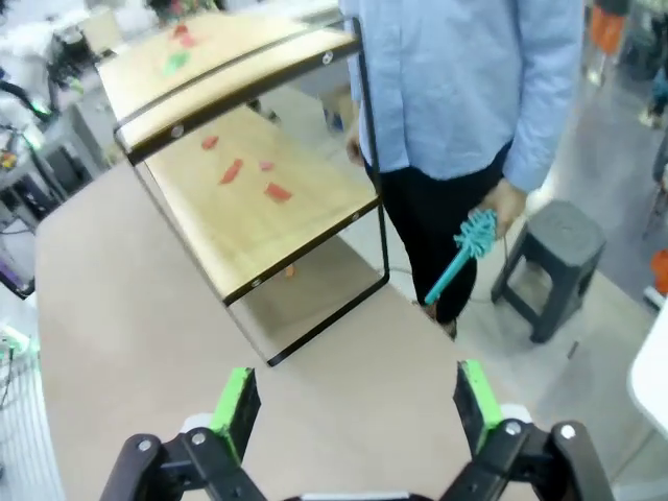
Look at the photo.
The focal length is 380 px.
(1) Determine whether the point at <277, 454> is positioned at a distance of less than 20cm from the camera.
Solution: Nope.
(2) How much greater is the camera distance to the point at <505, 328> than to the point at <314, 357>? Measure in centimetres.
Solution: 91.0cm.
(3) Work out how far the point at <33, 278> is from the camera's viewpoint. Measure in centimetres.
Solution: 201.3cm.
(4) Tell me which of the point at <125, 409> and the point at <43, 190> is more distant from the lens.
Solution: The point at <43, 190>.
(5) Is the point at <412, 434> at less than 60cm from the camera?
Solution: Yep.
